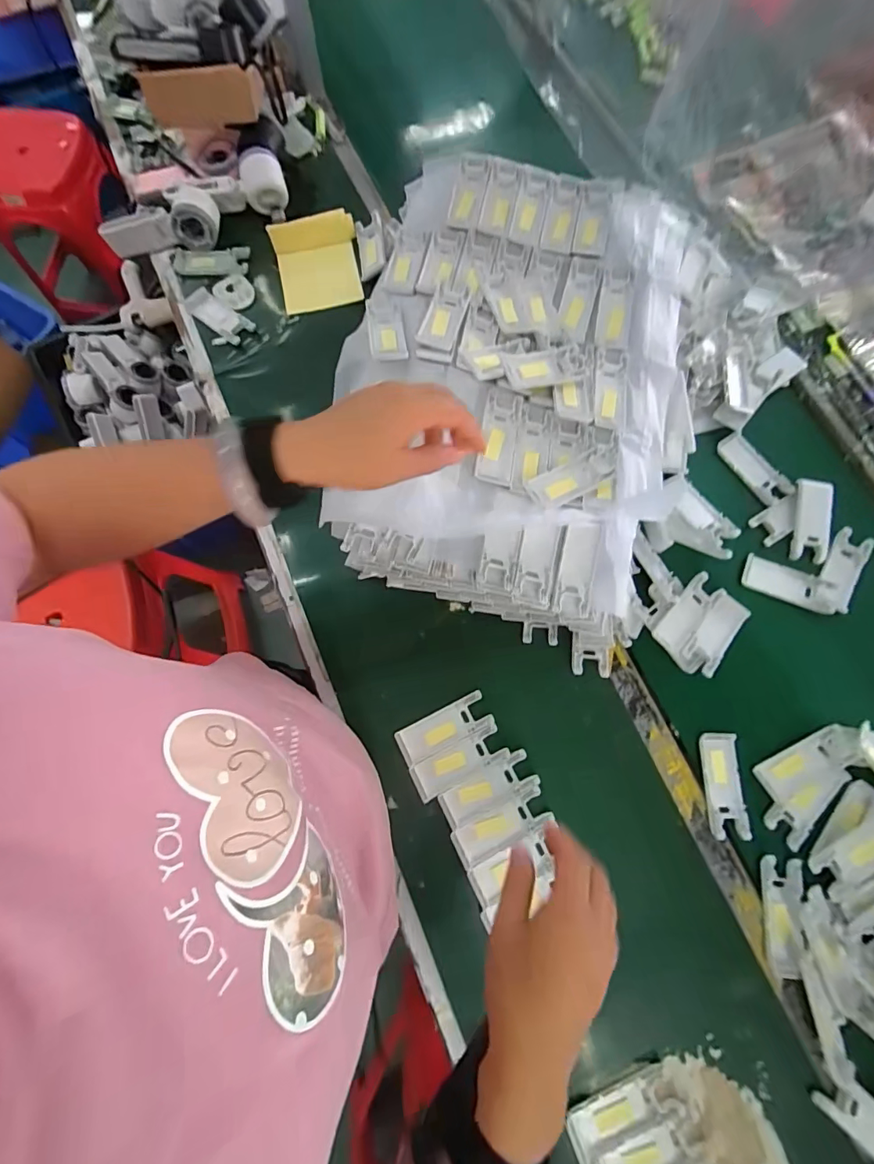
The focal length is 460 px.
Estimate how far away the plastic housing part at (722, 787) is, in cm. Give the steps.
Edges: (707, 733), (724, 839)
Actual size ≈ 11.7 cm
Apparent size = √((724 − 707)² + (839 − 733)²) = 107 px
Depth = focal length × actual size / apparent size = 460 × 11.7 / 107 = 50.3 cm
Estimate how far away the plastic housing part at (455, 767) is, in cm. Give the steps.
Edges: (415, 788), (486, 746)
Actual size ≈ 8.9 cm
Apparent size = √((486 − 415)² + (788 − 746)²) = 82 px
Depth = focal length × actual size / apparent size = 460 × 8.9 / 82 = 49.9 cm
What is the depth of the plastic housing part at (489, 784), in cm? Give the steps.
Edges: (446, 818), (537, 778)
Actual size ≈ 10.7 cm
Apparent size = √((537 − 446)² + (818 − 778)²) = 99 px
Depth = focal length × actual size / apparent size = 460 × 10.7 / 99 = 49.7 cm
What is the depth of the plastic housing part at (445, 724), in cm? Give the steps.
Edges: (396, 742), (481, 697)
Actual size ≈ 10.7 cm
Apparent size = √((481 − 396)² + (742 − 697)²) = 96 px
Depth = focal length × actual size / apparent size = 460 × 10.7 / 96 = 51.3 cm
